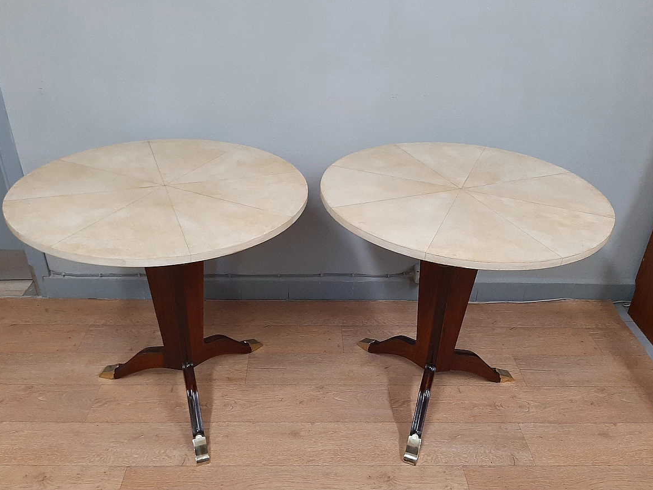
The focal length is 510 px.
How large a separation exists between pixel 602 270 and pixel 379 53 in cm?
135

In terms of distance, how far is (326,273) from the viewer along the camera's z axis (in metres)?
2.19

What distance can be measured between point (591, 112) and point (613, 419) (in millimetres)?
1096

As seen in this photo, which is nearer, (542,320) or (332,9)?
(332,9)

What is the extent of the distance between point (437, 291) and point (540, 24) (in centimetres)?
100

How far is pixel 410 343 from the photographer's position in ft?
6.12

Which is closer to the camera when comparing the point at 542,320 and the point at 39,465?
the point at 39,465

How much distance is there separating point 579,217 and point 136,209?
115 centimetres

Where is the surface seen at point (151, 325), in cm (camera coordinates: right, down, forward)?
(-71, 33, 206)

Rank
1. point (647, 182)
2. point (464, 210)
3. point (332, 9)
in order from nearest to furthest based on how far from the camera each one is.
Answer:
1. point (464, 210)
2. point (332, 9)
3. point (647, 182)

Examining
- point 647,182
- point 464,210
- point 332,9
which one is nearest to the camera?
point 464,210

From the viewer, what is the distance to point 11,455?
1499mm

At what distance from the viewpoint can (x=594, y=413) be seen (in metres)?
1.71

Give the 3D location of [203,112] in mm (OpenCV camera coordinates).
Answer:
(-453, -488, 1876)

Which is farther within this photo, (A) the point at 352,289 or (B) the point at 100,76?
(A) the point at 352,289

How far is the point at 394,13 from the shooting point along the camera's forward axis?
1.74m

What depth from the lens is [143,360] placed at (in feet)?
5.75

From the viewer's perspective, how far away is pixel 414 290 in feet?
7.27

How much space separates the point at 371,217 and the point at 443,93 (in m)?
0.81

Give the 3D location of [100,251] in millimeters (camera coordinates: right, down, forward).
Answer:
(-509, 14, 1135)

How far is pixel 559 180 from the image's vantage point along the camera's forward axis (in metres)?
1.53

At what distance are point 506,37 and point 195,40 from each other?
1078 mm

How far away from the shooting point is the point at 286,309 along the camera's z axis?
217 cm
